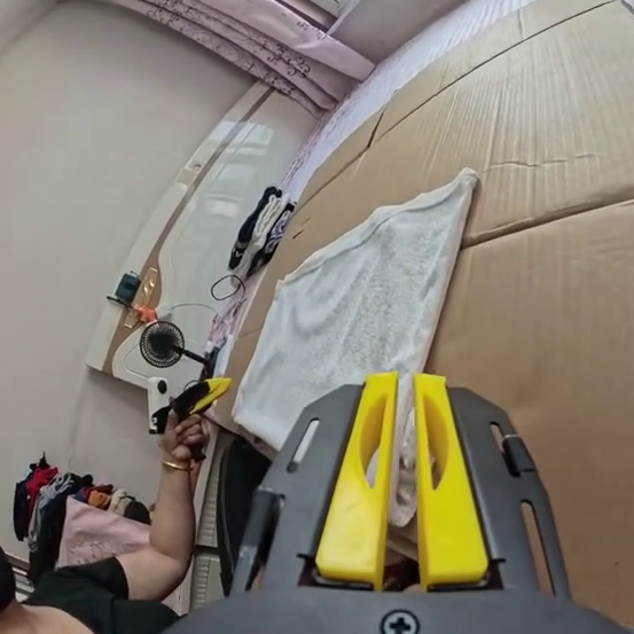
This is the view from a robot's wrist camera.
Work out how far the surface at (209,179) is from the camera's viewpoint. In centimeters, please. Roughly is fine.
Around 505cm.
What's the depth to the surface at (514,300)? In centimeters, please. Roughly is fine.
Around 53cm.
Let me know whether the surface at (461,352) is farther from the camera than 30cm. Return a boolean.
True
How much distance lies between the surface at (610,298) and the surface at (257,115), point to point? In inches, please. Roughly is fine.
Around 259in.
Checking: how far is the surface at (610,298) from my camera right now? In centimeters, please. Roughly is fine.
Around 36cm.
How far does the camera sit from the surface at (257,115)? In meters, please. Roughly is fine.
Around 5.52m.
